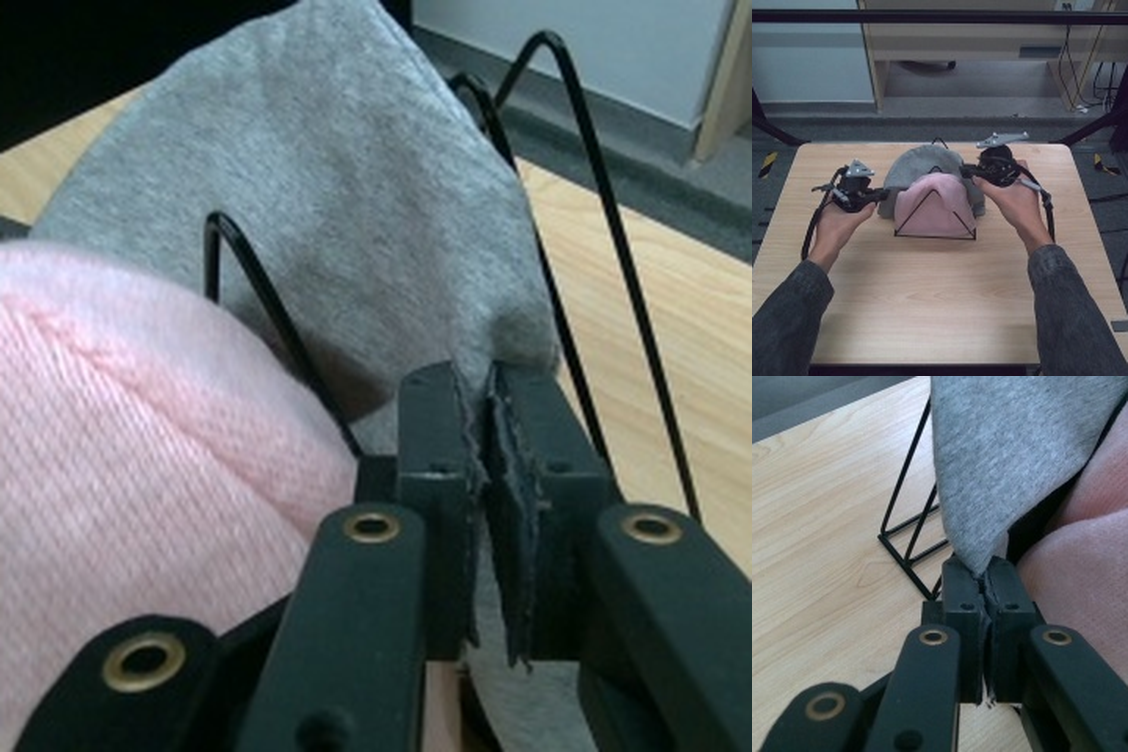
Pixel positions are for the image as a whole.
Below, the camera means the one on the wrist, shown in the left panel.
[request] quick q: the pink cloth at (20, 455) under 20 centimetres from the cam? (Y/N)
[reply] Y
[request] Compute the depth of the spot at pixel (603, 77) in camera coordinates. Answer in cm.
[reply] 137
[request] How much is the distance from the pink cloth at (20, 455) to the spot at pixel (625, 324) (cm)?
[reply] 29
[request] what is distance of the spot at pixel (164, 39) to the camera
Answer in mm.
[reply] 1441
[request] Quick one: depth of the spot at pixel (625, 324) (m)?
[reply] 0.33
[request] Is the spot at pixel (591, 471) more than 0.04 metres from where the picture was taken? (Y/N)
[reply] Y
